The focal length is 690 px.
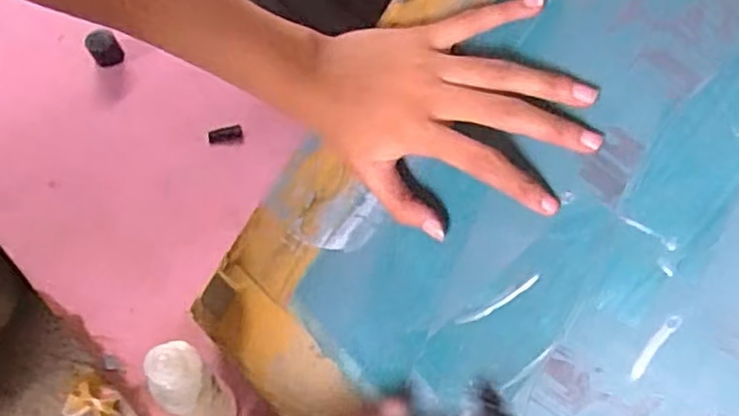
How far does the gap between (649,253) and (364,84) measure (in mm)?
166

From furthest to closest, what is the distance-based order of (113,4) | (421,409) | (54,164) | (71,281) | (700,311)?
1. (54,164)
2. (71,281)
3. (421,409)
4. (113,4)
5. (700,311)

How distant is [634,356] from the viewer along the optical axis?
31.9 cm

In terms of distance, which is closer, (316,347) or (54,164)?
(316,347)

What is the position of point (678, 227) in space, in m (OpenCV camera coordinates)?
(0.143, 0.009, 0.310)

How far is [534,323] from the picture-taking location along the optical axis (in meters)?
0.34

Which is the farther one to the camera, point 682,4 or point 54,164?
point 54,164

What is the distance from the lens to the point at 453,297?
36.7 centimetres

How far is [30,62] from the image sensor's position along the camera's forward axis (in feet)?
2.05

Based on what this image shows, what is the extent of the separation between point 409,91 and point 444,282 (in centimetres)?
10.3

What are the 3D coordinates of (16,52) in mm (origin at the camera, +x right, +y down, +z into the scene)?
(-308, -137, 631)

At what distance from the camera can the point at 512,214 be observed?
351 mm

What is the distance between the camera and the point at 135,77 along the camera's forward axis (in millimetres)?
603

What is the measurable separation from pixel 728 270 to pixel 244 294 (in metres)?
0.28

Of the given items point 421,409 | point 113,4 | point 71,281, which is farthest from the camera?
point 71,281

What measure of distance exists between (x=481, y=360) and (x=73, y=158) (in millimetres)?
384

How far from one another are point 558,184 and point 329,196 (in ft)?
0.45

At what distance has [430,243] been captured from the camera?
374mm

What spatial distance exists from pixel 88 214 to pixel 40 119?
108 millimetres

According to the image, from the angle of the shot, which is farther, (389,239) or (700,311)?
(389,239)

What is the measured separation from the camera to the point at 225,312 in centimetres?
44.6

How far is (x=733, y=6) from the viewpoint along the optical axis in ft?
0.98

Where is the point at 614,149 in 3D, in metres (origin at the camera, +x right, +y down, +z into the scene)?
(0.119, -0.028, 0.326)
